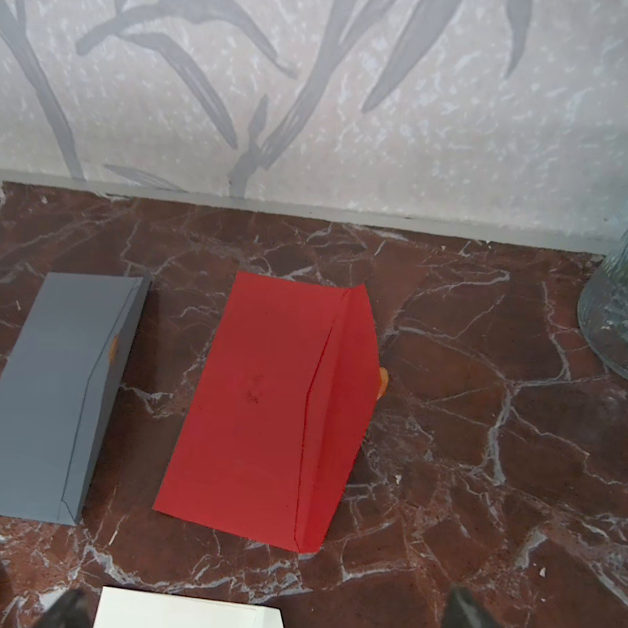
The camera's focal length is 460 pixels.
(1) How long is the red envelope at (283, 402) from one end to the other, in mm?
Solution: At its longest, the red envelope at (283, 402) measures roughly 216 mm.
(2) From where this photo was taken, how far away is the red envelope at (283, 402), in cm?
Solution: The red envelope at (283, 402) appears at a camera distance of 37.2 cm.
